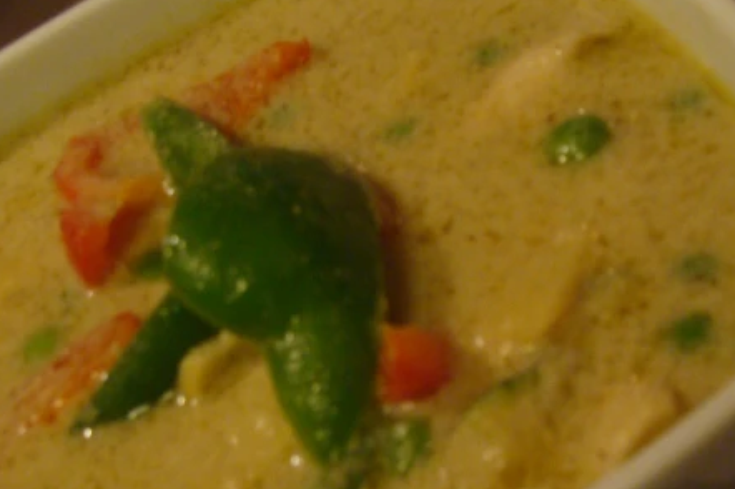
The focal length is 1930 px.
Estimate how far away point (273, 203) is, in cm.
24.0
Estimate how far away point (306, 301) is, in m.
0.235
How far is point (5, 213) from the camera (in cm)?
29.1
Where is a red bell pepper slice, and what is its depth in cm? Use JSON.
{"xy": [248, 85], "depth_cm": 29.1}
